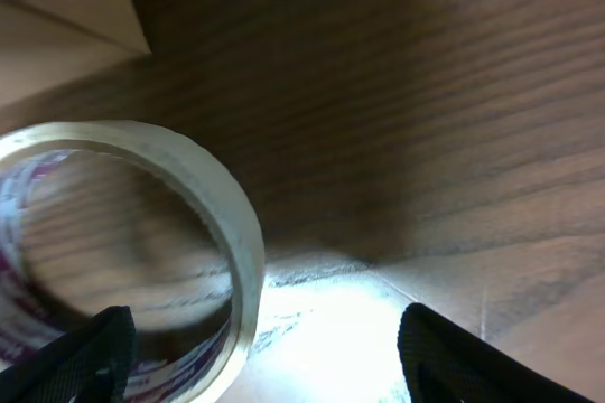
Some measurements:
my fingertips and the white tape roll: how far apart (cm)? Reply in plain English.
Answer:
The separation between the fingertips and the white tape roll measures 5.8cm.
